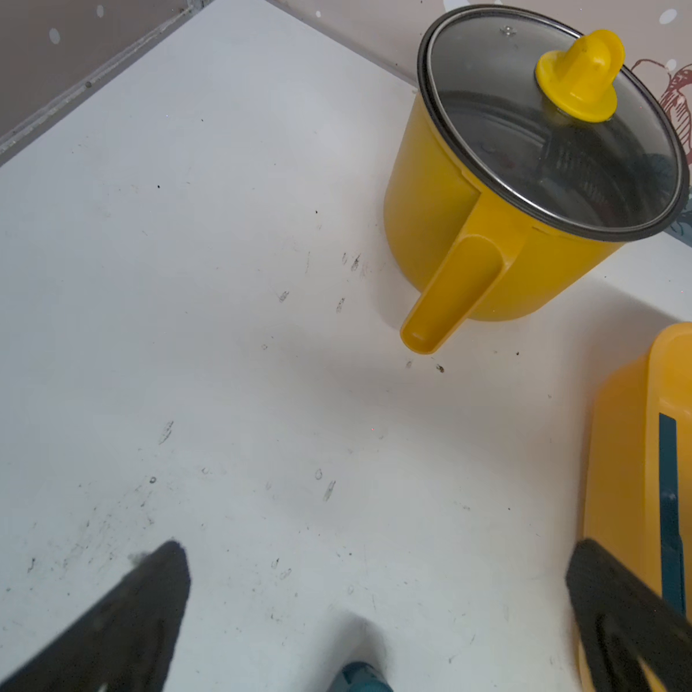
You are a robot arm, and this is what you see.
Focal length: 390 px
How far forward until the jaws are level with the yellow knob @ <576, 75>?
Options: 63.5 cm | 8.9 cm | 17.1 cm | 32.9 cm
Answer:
17.1 cm
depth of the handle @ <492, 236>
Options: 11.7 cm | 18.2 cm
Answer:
18.2 cm
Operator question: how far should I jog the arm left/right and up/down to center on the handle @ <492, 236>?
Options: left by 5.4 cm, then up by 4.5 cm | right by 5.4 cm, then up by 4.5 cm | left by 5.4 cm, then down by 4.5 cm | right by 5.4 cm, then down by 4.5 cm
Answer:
right by 5.4 cm, then up by 4.5 cm
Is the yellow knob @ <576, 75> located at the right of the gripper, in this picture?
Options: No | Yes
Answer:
Yes
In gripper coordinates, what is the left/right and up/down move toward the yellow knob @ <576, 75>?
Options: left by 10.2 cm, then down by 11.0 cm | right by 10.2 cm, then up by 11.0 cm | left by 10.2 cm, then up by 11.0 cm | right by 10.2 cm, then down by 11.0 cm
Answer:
right by 10.2 cm, then up by 11.0 cm
